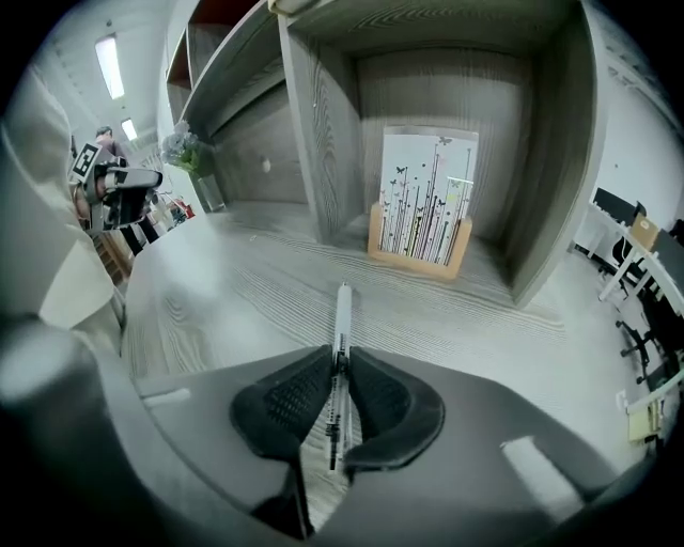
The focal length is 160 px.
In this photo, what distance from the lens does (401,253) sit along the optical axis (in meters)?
0.175

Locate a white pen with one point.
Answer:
[342,310]

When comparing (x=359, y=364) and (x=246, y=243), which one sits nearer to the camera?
(x=359, y=364)

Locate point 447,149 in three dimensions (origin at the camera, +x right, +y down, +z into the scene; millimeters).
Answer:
(97, -109, 114)

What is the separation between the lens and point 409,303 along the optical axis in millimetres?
140

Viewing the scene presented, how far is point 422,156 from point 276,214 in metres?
0.329

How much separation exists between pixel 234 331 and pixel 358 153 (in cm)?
29.7

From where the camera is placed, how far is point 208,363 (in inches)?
4.18

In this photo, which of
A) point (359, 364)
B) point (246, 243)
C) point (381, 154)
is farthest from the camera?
point (246, 243)

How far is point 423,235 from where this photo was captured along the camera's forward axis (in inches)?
6.19

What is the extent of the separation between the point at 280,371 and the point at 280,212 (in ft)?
1.217

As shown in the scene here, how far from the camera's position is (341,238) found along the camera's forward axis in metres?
0.237

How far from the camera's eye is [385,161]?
148 mm

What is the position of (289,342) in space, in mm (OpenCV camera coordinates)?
(-44, 62, 122)

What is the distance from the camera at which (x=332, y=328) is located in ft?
0.424

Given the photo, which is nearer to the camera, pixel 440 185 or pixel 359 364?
pixel 359 364

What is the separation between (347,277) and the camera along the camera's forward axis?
0.175 meters

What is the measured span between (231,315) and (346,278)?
130 millimetres

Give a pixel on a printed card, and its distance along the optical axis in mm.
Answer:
(426, 199), 143 mm
